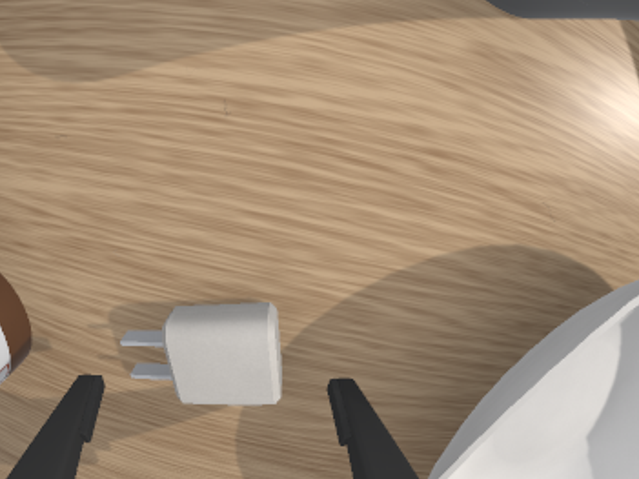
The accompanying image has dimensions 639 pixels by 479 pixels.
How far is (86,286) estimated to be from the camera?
103mm

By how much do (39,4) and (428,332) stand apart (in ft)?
0.508

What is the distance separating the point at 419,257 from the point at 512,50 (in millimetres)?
65

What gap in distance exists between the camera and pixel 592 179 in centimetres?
10.4

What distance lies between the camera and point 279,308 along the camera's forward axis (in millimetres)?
110

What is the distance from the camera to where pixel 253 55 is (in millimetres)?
86

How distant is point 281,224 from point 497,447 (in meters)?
0.131

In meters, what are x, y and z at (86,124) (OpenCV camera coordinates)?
(-0.063, -0.032, 0.087)

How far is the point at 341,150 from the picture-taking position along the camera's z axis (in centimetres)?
9.6

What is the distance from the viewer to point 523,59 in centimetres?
9.1

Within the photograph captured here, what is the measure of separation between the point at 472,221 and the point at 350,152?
0.041 metres

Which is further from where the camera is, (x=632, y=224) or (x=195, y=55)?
(x=632, y=224)

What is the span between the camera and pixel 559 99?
9.6 centimetres

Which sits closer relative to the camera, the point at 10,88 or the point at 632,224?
the point at 10,88

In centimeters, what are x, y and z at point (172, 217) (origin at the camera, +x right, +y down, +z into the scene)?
(-4.0, -0.6, 9.8)

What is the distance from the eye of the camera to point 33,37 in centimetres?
7.6

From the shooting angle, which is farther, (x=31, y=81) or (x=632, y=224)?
(x=632, y=224)
